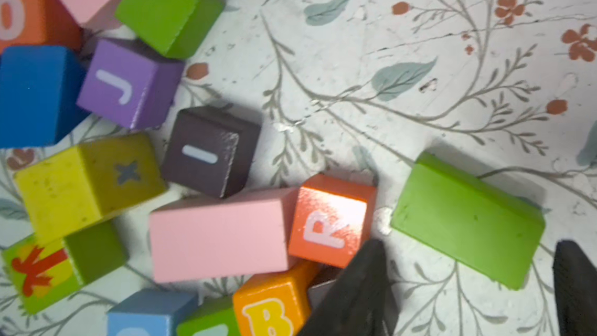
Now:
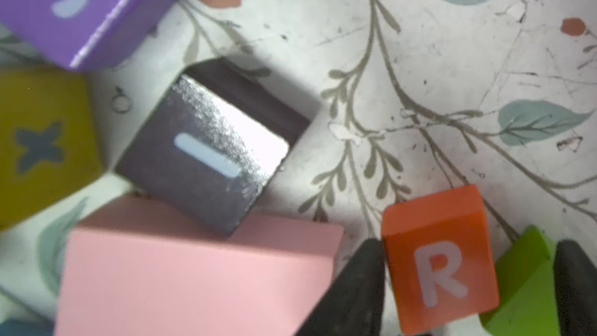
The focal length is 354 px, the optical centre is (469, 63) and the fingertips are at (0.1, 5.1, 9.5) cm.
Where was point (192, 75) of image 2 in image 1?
[185, 113]
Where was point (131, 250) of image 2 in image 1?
[178, 218]
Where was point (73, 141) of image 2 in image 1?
[145, 170]
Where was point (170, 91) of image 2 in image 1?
[175, 125]
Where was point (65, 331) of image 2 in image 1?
[159, 274]
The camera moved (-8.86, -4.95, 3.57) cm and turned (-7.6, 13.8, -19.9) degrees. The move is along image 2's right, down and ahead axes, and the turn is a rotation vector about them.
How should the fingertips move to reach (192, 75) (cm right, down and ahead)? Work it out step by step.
Match in image 1: (185, 113)
Lens distortion: small
Without the rotation = (185, 113) rotated by (7.6, -13.8, 19.9) degrees = (13, -73)
Parallax in x = 13 - 192 = -179 px
Pixels from centre = 13 - 469 = -456 px
Depth = (focal length * move right - pixels from centre * move ahead) / parallax = (354 * (-8.86) - (-456) * 3.57) / (-179) = (-3136.44 - (-1627.92)) / (-179) = -1508.52 / (-179) = 8.4 cm
Right of the camera = (x - centre x) * depth / focal length = (192 - 469) * 8.4 / 354 = -6.6 cm
Down from the camera = (y - centre y) * depth / focal length = (75 - 63) * 8.4 / 354 = 0.3 cm
Offset = (right, down, depth) - fingertips = (-6.6, 0.3, 8.4) - (0.1, 5.1, 9.5) = (-6.7, -4.8, -1.1) cm
Between the fingers? no
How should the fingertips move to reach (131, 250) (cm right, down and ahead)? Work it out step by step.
Match in image 1: (178, 218)
Lens distortion: small
Without the rotation = (178, 218) rotated by (7.6, -13.8, 19.9) degrees = (-30, 52)
Parallax in y = 52 - 250 = -198 px
Pixels from centre = 52 - 63 = -11 px
Depth = (focal length * move down - pixels from centre * move ahead) / parallax = (354 * (-4.95) - (-11) * 3.57) / (-198) = (-1752.3 - (-39.27)) / (-198) = -1713.03 / (-198) = 8.7 cm
Right of the camera: about -8.4 cm
Down from the camera: about 4.3 cm
Offset = (right, down, depth) - fingertips = (-8.4, 4.3, 8.7) - (0.1, 5.1, 9.5) = (-8.5, -0.8, -0.8) cm
Between the fingers? no
